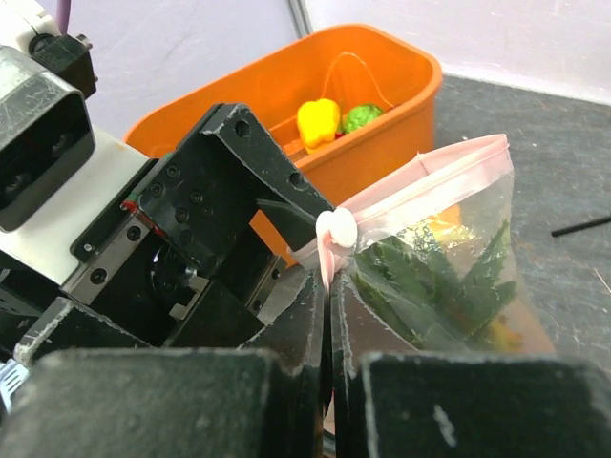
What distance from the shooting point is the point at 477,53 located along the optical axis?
70.3cm

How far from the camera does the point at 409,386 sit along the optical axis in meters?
0.032

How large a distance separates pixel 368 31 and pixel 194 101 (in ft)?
0.865

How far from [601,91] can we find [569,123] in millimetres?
84

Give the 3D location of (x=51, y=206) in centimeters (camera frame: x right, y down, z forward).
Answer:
(-9.3, -0.8, 15.7)

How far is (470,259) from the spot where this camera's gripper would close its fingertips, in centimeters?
6.3

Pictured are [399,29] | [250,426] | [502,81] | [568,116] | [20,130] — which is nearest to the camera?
[250,426]

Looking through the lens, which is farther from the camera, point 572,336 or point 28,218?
point 572,336

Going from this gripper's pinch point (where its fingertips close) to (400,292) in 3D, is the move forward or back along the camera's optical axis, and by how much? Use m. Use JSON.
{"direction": "forward", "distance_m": 0.019}

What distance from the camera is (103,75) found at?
2.464ft

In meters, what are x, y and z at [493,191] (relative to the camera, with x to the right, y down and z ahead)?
(0.078, -0.016, 0.165)

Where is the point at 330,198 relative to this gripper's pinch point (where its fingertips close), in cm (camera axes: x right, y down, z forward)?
(2.1, -5.1, 31.9)

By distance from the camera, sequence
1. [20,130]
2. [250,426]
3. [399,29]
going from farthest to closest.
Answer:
[399,29]
[20,130]
[250,426]

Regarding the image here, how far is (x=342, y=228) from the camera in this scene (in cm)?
15.5

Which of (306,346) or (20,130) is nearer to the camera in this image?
(306,346)

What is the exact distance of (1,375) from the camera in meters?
0.566

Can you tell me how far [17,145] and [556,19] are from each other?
0.699m

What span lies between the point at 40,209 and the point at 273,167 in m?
0.088

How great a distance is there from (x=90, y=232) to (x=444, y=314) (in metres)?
0.143

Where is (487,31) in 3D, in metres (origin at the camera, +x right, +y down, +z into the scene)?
(0.303, -0.329, 0.663)

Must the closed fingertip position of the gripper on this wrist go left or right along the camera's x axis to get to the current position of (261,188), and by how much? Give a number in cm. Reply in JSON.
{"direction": "left", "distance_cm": 2.8}

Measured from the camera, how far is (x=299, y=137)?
0.690 m

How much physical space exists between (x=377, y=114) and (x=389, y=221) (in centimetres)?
43.6

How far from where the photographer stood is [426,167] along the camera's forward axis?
0.165 meters

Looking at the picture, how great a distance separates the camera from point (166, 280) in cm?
17.8

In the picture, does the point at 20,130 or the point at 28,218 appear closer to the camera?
the point at 20,130

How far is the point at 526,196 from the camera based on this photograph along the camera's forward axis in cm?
50.7
